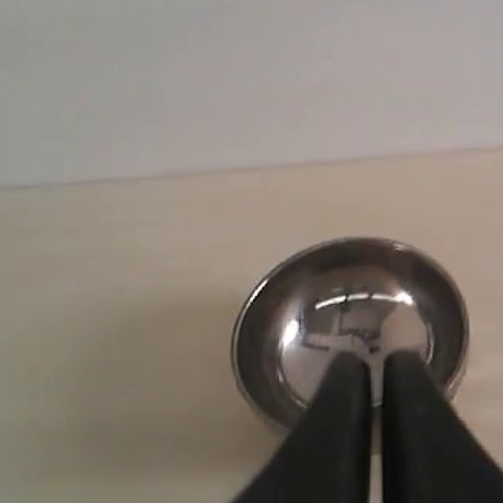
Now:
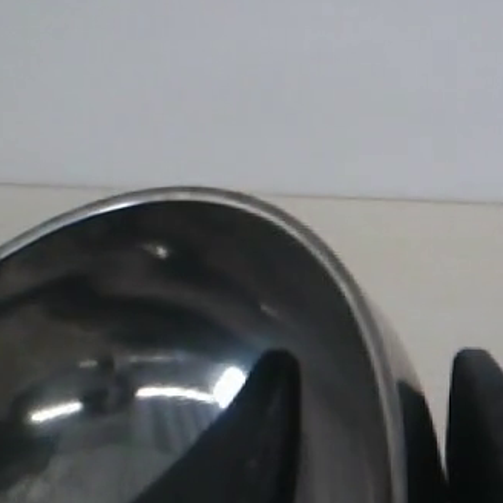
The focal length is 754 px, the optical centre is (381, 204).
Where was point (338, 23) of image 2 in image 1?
[185, 54]
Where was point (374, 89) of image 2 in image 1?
[217, 98]
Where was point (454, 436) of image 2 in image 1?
on the gripper
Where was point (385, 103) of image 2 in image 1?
[226, 107]
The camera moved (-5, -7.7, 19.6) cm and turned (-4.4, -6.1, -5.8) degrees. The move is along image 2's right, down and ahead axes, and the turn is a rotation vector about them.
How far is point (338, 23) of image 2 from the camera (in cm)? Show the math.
Match in image 1: (185, 54)
Lens distortion: small
With the camera's turn undone = (185, 54) rotated by (4.4, 6.1, 5.8) degrees = (285, -19)
Shift in x = 285 - 338 = -53 px
Pixels from centre = 285 - 381 = -96 px
Depth = (focal length * move right - pixels from centre * move ahead) / shift = (754 * (-5) - (-96) * 19.6) / (-53) = (-3770 - (-1881.6)) / (-53) = -1888.4 / (-53) = 35.6 cm
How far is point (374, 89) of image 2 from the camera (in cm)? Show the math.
Match in image 1: (217, 98)
Lens distortion: small
With the camera's turn undone = (217, 98) rotated by (4.4, 6.1, 5.8) degrees = (312, 28)
Shift in x = 312 - 374 = -62 px
Pixels from centre = 312 - 381 = -69 px
Depth = (focal length * move right - pixels from centre * move ahead) / shift = (754 * (-5) - (-69) * 19.6) / (-62) = (-3770 - (-1352.4)) / (-62) = -2417.6 / (-62) = 39.0 cm
